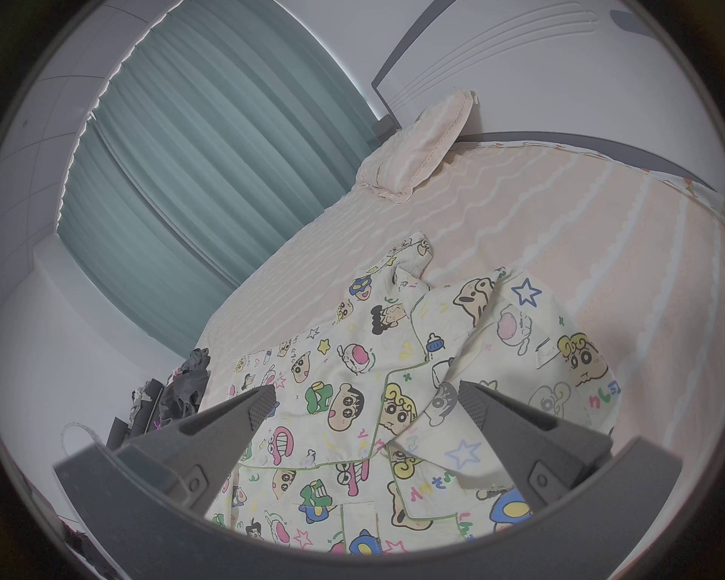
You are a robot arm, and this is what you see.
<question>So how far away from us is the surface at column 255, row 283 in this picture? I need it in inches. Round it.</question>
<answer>39 inches</answer>
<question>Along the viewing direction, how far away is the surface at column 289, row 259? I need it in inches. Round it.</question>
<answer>33 inches</answer>
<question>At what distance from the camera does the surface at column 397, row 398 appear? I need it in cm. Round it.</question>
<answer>17 centimeters</answer>
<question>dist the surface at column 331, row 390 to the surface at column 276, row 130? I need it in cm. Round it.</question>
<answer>155 centimeters</answer>
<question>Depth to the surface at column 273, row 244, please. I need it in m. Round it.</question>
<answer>1.47 meters</answer>
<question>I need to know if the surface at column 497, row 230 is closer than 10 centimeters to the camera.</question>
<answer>No</answer>
